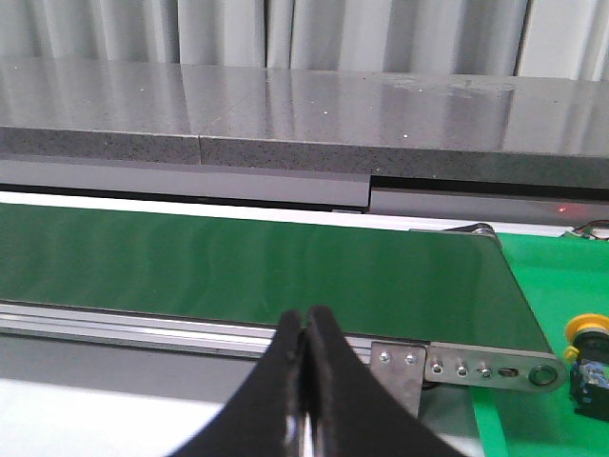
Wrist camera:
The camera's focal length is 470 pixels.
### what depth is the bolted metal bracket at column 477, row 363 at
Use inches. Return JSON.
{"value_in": 11}

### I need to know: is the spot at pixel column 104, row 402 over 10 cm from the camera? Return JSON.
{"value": true}

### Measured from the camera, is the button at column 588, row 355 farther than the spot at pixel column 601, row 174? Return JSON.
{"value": false}

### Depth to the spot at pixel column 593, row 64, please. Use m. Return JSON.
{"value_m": 1.03}

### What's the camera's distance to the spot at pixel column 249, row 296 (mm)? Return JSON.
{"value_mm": 328}

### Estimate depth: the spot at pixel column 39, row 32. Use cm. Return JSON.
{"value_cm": 116}

